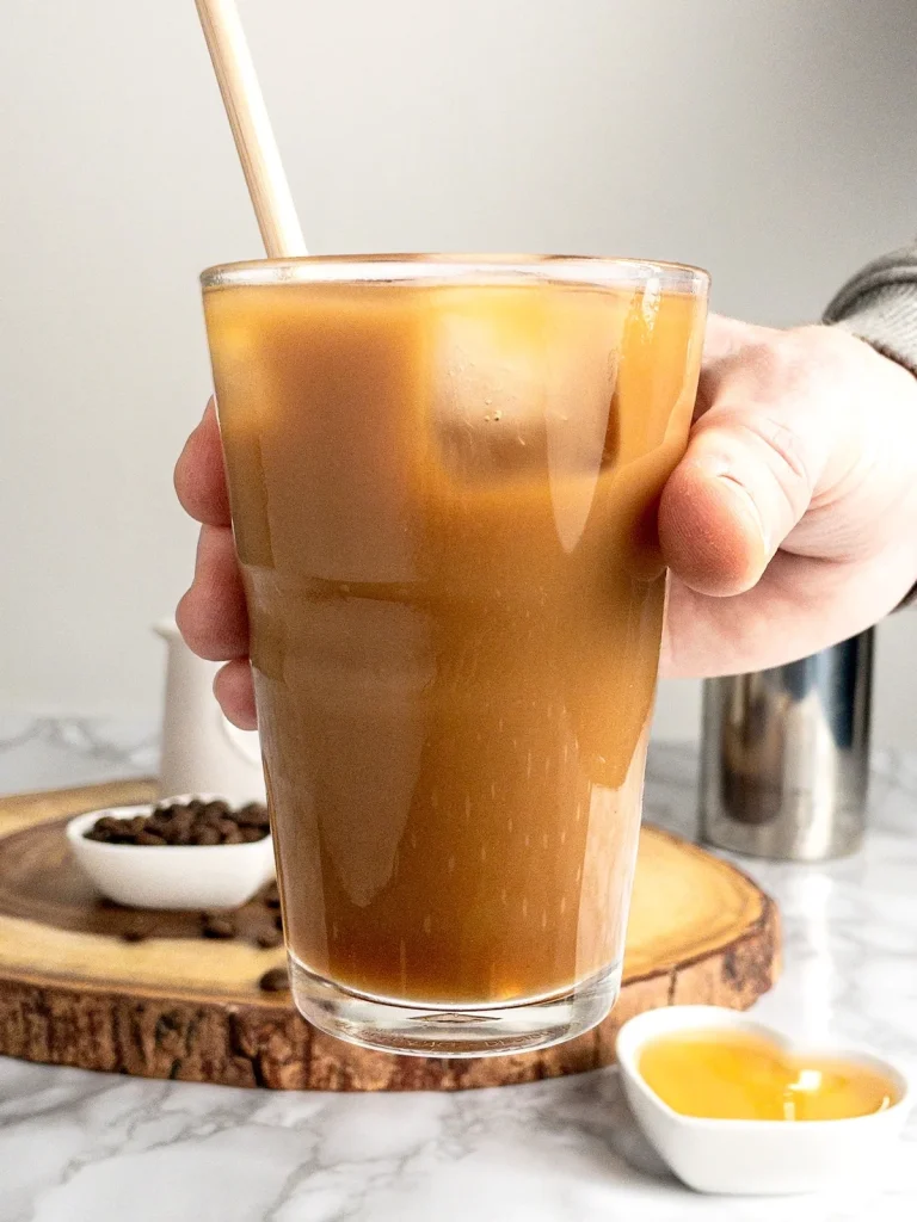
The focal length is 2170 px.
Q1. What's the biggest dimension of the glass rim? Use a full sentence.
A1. Lengthwise, the glass rim comes in at around 101mm.

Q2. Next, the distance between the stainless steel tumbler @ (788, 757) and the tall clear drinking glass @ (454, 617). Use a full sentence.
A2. From the stainless steel tumbler @ (788, 757) to the tall clear drinking glass @ (454, 617) it is 408mm.

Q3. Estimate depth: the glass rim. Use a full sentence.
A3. The glass rim sits 432mm from the camera.

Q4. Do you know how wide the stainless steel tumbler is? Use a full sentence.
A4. A gripper closing on the stainless steel tumbler needs an opening of about 67mm.

